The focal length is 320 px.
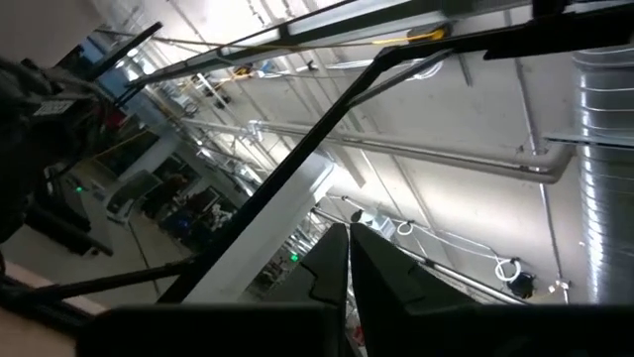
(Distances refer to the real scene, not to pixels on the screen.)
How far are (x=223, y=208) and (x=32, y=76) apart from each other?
421.9 cm

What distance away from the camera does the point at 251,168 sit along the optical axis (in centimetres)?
455.3

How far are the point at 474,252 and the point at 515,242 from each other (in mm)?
522

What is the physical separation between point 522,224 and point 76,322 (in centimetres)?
280.2

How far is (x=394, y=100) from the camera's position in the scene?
246.1cm

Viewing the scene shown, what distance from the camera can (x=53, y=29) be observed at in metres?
0.406

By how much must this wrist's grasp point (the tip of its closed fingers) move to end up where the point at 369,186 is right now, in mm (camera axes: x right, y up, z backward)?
(558, -42, -3547)

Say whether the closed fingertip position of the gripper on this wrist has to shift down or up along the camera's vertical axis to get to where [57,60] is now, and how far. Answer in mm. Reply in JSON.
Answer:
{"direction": "up", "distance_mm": 184}

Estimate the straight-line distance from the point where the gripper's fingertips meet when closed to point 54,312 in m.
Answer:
0.732

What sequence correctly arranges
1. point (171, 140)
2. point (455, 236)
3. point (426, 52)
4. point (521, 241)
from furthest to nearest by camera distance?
1. point (171, 140)
2. point (455, 236)
3. point (521, 241)
4. point (426, 52)

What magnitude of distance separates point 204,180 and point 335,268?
4.490m

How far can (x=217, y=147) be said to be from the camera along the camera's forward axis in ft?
14.441

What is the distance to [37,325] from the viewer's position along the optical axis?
562 mm

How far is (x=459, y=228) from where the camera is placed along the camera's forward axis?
3.092m

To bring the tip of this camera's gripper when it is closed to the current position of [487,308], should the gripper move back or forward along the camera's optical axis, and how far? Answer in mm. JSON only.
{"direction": "back", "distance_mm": 75}

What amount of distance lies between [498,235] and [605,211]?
119.8 cm

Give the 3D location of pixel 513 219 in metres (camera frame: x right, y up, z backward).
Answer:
(1.543, -0.303, -2.538)

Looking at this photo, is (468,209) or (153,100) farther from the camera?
(153,100)

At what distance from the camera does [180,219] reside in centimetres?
409.2

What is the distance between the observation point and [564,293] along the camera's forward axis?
106.32 inches

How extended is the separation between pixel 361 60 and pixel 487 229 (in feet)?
6.027

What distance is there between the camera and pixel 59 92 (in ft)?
1.017

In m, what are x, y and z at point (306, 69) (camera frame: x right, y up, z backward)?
(-0.114, 0.952, -2.738)

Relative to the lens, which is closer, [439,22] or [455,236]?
[439,22]

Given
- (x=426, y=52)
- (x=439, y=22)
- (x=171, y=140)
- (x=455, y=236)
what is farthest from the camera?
(x=171, y=140)

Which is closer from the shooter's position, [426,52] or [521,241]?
[426,52]

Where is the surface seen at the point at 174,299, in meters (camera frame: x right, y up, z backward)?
(-0.297, -0.243, -0.654)
